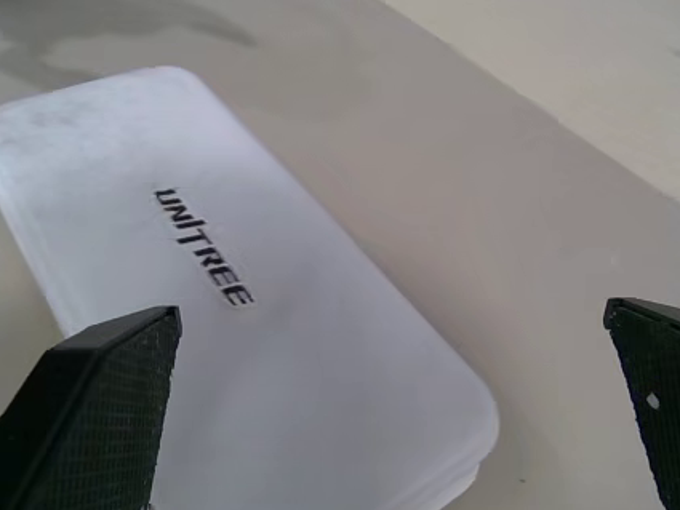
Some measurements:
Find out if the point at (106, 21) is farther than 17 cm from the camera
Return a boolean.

True

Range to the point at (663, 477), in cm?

8.3

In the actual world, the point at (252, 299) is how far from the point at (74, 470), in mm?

120

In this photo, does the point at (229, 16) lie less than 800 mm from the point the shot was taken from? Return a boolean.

True

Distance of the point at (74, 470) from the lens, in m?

0.064

